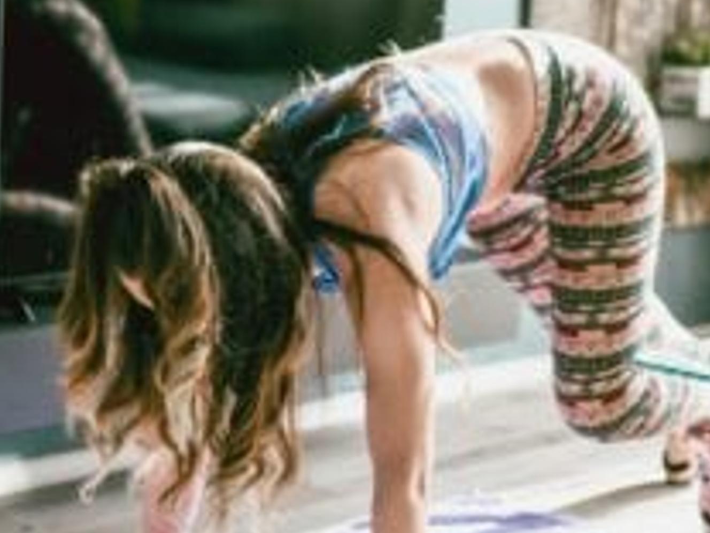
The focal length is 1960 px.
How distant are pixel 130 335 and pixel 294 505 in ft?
4.46

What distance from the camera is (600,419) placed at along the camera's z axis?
2679 mm

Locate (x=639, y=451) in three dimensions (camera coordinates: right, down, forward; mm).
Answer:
(542, 353, 3713)

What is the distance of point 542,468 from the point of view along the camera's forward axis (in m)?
3.60

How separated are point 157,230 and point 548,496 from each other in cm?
160

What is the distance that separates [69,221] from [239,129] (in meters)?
0.40

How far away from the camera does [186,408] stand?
2081 millimetres

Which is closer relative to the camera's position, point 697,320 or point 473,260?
point 473,260

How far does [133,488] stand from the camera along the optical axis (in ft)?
8.51

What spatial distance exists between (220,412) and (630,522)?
1.33 meters

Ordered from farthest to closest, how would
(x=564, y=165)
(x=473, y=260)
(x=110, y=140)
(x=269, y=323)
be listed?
(x=473, y=260) → (x=110, y=140) → (x=564, y=165) → (x=269, y=323)

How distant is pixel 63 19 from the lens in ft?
10.3

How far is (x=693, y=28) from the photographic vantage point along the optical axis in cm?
461

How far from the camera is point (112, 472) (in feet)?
11.5

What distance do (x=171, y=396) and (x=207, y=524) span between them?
1.14m

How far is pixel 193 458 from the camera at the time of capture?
83.0 inches

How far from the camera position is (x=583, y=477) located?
354 cm

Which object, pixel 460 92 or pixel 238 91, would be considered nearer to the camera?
pixel 460 92

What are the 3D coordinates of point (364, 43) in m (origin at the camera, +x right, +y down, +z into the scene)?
(0.02, -0.41, 3.59)

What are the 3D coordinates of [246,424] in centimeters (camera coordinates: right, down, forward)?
(-12, 17, 212)

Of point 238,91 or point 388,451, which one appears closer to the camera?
point 388,451

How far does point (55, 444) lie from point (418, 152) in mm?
1497

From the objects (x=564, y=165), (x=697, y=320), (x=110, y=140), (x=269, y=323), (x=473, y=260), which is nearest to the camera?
(x=269, y=323)
